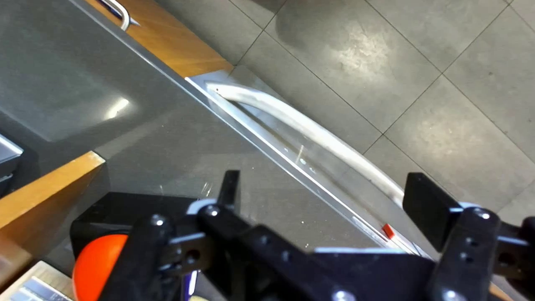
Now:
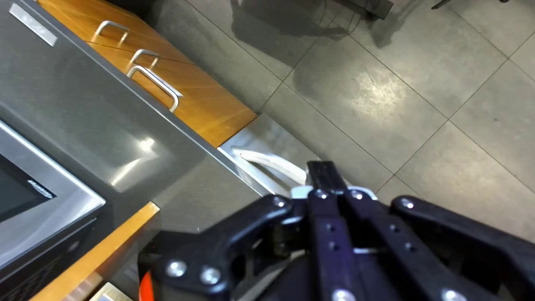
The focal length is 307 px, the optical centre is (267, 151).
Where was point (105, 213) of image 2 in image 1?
[26, 169]
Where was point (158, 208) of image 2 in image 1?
[102, 159]
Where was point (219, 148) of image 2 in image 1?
[187, 78]
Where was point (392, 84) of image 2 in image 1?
[384, 33]
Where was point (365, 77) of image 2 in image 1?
[355, 26]
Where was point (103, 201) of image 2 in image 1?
[18, 151]
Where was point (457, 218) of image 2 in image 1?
on the gripper
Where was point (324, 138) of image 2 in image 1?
[309, 95]
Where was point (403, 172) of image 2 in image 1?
[392, 131]
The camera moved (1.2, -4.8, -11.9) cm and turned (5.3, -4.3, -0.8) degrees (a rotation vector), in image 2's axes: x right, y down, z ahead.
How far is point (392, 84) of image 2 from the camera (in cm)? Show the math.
Match in image 1: (384, 33)
Lens distortion: small
Without the rotation = (384, 33) rotated by (-5.3, 4.3, 0.8) degrees = (409, 63)
Disparity in y = 63 − 84 = -21 px
Pixels from centre = 63 − 151 = -88 px
Depth = (focal length × move down − pixels from centre × move ahead) / disparity = (307 × (-4.8) − (-88) × (-11.9)) / (-21) = (-1473.6 − 1047.2) / (-21) = -2520.8 / (-21) = 120.0 cm
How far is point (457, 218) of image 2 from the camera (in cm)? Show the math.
Match in image 1: it moves with the camera, so can't triangulate
Estimated depth ≈ 11.1 cm
